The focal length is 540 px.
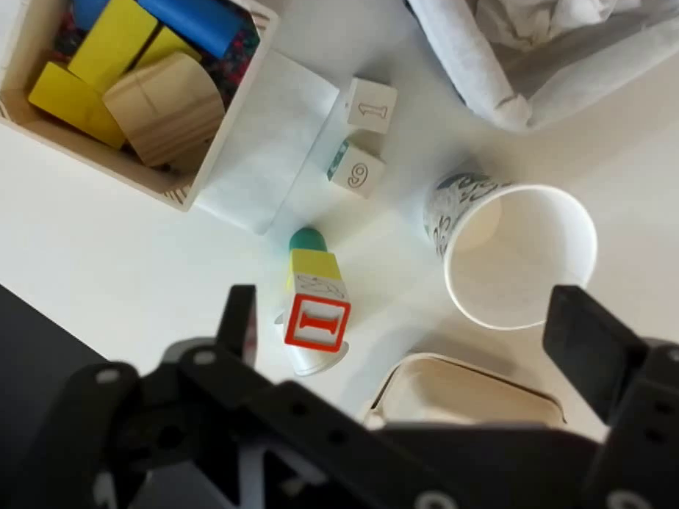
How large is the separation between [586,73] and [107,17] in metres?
0.29

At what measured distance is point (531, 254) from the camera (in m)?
0.38

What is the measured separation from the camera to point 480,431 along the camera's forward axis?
0.322ft

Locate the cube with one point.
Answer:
[317,323]

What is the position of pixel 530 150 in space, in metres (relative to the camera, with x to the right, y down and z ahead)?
(0.141, -0.077, 0.414)

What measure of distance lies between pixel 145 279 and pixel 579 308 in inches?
13.58

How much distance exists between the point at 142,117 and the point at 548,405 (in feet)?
1.21

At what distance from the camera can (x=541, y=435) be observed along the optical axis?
0.320ft

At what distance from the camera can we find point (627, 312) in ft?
1.54

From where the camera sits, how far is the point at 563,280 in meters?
0.34

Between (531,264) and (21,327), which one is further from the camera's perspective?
(21,327)

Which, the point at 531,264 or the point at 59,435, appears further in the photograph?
the point at 531,264

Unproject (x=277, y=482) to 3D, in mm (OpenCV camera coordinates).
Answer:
(-12, 43, 100)

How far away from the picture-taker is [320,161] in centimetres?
39.9

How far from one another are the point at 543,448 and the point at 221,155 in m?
0.34

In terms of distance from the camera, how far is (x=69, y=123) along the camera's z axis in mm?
348

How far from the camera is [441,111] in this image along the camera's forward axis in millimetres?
396

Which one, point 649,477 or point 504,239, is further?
point 504,239
